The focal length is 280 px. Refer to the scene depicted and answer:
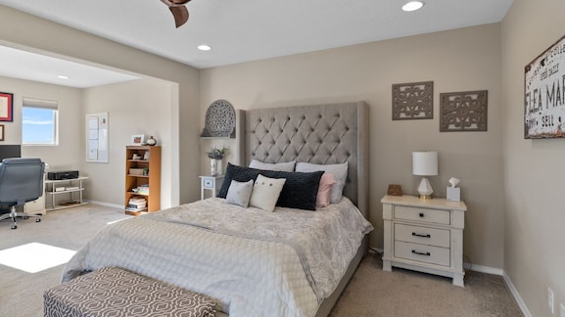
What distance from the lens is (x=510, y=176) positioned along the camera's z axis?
2550mm

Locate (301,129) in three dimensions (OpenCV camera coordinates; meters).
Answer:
(0.23, -0.37, 3.50)

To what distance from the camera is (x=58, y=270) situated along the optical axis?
282 centimetres

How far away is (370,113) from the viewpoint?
129 inches

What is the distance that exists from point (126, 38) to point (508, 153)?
414 centimetres

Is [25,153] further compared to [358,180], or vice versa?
[25,153]

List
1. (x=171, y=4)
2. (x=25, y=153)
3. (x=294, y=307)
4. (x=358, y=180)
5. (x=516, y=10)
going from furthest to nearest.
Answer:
(x=25, y=153) → (x=358, y=180) → (x=516, y=10) → (x=171, y=4) → (x=294, y=307)

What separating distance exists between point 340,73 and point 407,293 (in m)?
2.46

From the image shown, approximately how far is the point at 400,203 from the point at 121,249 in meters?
2.45

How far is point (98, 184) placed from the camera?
5832 mm

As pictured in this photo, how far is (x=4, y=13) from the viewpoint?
2.33 metres

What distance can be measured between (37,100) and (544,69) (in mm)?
7432

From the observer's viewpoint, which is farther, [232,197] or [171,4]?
[232,197]

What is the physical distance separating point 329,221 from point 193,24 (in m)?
2.35

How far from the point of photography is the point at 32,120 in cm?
536

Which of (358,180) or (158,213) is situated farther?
(358,180)

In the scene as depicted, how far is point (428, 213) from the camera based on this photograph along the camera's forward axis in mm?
2673

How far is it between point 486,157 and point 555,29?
144 centimetres

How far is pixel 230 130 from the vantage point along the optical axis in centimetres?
414

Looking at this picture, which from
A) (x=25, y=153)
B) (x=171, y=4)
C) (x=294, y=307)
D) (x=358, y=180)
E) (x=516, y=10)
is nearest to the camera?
(x=294, y=307)

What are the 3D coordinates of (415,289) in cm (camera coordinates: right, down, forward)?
(119, 116, 252)

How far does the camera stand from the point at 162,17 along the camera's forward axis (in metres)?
2.59

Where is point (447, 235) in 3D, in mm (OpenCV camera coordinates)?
(1525, 707, 2604)
